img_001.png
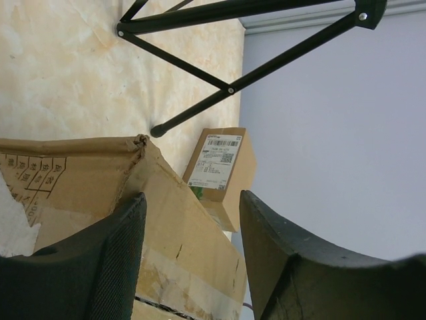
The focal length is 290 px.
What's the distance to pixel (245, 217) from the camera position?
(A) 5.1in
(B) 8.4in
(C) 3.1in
(A)

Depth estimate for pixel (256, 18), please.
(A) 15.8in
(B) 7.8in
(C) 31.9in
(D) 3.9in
(C)

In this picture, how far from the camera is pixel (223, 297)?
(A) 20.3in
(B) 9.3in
(B)

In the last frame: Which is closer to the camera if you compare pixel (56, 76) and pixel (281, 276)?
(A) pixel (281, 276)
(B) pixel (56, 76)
(A)

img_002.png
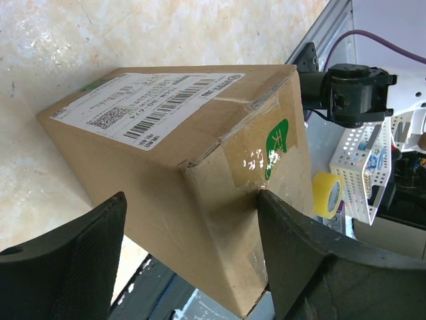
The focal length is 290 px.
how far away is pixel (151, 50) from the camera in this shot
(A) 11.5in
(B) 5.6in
(A)

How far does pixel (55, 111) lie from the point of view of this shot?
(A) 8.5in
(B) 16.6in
(A)

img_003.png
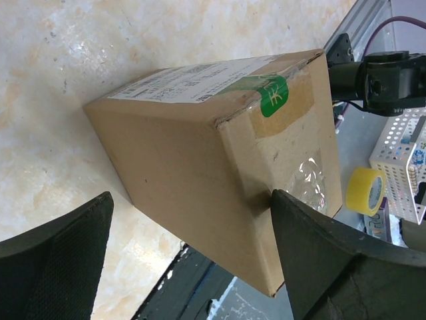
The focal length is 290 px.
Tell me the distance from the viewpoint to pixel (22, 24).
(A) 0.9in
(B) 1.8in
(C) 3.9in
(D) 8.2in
(D)

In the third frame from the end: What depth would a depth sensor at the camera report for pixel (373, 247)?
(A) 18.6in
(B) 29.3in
(B)

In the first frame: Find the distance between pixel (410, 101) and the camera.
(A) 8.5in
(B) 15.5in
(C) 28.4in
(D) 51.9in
(C)

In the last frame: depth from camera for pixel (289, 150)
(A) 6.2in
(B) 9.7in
(A)

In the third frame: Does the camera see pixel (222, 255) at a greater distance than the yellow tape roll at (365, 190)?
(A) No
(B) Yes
(A)

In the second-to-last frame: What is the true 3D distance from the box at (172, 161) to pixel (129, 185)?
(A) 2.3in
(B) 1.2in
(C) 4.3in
(A)

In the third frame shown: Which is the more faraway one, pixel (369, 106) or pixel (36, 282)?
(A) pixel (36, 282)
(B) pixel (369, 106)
(B)

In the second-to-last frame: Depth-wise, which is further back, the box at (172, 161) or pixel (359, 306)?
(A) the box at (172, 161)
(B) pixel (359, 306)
(A)

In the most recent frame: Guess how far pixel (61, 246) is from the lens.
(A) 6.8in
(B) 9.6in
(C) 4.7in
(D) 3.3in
(D)

